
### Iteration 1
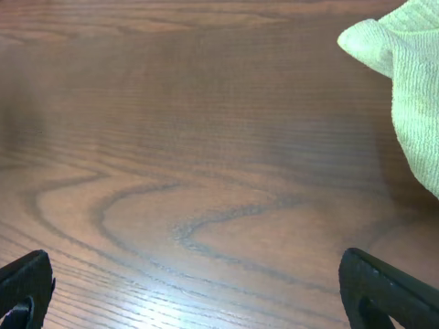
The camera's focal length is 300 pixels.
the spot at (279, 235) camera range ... 0.25m
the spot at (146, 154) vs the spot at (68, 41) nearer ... The spot at (146, 154)
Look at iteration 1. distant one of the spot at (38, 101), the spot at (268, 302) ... The spot at (38, 101)

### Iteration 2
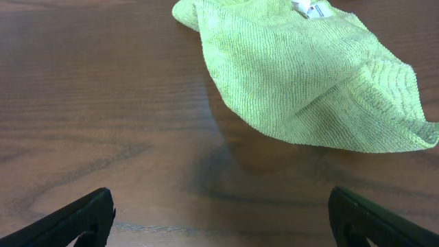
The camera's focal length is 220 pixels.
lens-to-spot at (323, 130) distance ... 0.17m
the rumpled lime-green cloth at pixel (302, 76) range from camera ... 0.15m
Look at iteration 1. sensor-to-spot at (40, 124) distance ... 0.35m
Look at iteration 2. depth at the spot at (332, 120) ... 0.17m
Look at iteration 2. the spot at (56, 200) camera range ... 0.18m
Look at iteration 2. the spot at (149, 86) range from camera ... 0.21m
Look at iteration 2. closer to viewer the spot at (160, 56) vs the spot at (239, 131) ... The spot at (239, 131)
